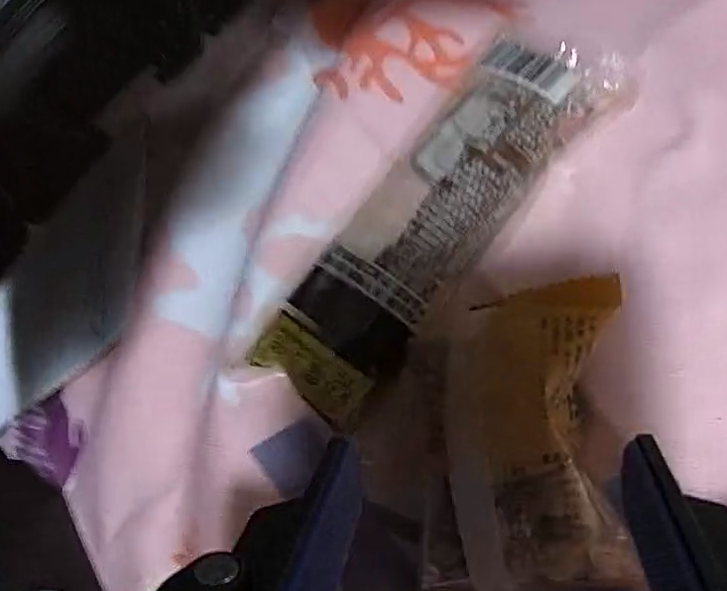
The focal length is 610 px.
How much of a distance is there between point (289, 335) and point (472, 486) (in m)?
0.076

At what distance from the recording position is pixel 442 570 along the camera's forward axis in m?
0.151

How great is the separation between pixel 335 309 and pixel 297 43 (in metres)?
0.185

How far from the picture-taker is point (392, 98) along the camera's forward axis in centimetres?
24.5

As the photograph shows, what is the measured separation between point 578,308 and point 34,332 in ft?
0.926

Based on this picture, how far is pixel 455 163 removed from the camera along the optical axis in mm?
197

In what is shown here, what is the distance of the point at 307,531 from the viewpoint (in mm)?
91

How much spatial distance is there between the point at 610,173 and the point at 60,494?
0.269m

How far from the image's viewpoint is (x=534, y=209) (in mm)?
200

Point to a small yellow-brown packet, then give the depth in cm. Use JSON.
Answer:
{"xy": [542, 432], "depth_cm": 13.5}

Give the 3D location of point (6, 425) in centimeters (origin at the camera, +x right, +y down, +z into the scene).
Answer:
(-19.3, 6.6, 28.0)

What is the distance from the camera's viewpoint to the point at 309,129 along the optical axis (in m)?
0.254

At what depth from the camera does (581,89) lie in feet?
0.593

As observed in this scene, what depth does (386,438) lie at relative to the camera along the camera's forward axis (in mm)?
187

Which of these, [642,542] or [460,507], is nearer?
[642,542]

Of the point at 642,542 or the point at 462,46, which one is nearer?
the point at 642,542

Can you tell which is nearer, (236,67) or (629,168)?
(629,168)

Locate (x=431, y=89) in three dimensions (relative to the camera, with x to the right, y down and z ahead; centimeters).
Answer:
(2.6, -8.6, 24.4)
